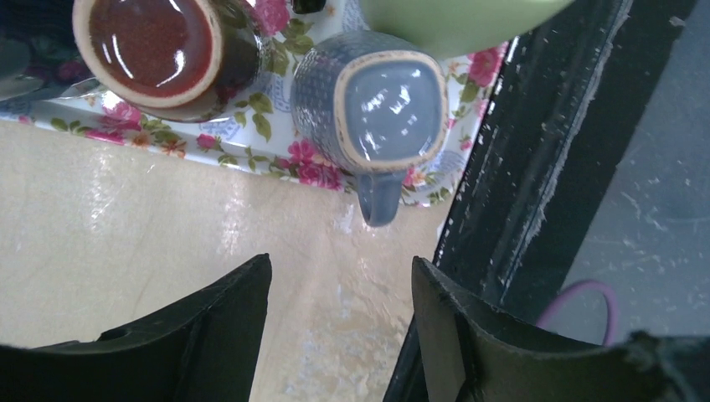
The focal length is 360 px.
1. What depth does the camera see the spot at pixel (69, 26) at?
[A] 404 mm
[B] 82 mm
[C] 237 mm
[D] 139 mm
[D]
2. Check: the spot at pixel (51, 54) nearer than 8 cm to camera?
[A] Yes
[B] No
[B]
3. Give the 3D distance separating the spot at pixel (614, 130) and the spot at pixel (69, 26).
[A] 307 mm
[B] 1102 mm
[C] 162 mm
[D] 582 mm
[A]
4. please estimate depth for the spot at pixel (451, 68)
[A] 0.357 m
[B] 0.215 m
[B]
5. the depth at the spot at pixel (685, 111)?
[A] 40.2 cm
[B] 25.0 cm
[B]
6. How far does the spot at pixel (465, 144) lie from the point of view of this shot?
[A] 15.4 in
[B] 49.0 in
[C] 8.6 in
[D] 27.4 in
[C]
